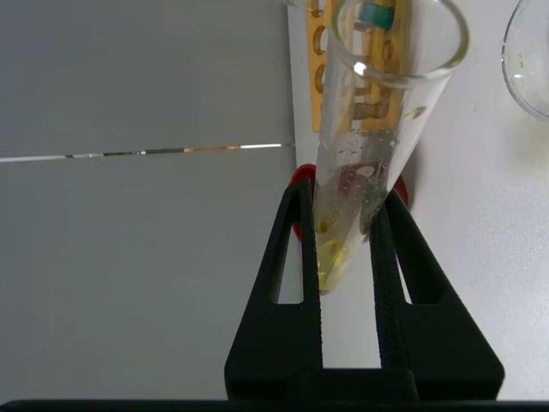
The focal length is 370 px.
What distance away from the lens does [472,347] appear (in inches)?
2.66

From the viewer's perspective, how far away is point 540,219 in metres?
0.237

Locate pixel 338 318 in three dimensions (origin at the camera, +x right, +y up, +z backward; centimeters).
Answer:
(8.5, -14.7, -47.8)

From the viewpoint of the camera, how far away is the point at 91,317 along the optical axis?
437mm

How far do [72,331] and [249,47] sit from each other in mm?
397

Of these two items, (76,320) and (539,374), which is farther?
(76,320)

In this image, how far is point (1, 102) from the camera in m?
0.379

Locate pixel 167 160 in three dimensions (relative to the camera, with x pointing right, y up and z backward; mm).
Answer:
(-126, 54, -453)

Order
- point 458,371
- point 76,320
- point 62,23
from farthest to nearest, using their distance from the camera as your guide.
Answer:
point 76,320, point 62,23, point 458,371

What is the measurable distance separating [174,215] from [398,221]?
0.391 m

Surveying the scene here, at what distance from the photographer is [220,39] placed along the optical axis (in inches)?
18.20

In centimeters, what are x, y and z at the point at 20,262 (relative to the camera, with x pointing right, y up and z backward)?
(-26.0, -5.9, -40.3)

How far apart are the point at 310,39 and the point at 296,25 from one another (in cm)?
20.1

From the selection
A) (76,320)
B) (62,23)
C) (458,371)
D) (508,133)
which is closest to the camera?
(458,371)

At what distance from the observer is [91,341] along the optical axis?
1.445ft

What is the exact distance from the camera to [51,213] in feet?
1.339

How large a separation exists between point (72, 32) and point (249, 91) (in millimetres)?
200

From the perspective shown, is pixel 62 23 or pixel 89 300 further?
pixel 89 300

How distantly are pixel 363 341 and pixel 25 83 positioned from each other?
457mm

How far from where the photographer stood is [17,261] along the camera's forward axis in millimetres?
402

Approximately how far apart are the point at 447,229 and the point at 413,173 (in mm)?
60

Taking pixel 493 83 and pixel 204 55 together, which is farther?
pixel 204 55

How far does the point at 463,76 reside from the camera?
0.274 metres
